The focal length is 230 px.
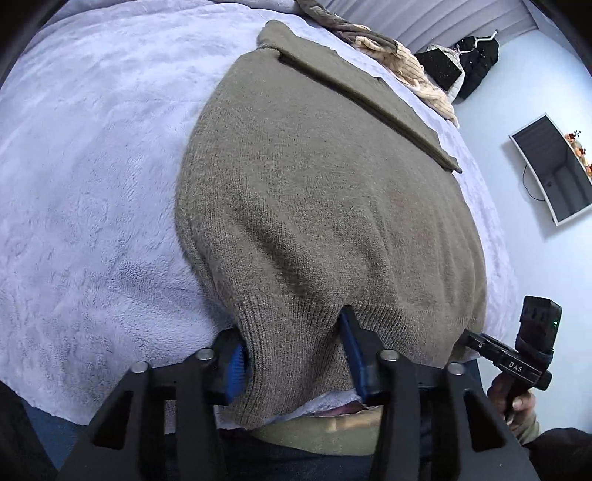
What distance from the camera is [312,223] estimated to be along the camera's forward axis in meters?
0.127

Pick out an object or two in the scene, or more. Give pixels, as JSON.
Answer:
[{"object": "curved monitor", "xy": [551, 168]}, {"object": "pale blue wall", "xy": [518, 259]}, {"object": "fluffy lilac blanket", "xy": [93, 178]}]

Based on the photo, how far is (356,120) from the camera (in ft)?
0.724

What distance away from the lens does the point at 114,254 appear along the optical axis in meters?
0.077

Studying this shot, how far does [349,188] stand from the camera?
0.152 metres

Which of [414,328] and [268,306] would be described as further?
[414,328]

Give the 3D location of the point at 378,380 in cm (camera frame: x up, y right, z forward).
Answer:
(-4.4, 2.8, 6.6)

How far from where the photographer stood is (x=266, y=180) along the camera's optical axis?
0.122m

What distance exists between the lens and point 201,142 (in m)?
0.109

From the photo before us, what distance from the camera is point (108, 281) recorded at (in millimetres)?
73

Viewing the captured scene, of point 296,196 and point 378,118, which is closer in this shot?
point 296,196

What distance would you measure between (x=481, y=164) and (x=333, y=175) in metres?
1.803

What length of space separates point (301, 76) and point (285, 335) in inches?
10.66

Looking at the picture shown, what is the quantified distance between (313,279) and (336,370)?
0.056 m

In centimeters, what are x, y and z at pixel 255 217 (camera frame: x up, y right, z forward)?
(1.7, -2.0, 10.8)

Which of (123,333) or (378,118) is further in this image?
(378,118)

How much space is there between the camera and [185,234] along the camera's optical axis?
95 millimetres

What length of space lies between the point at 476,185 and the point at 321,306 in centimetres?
69.0
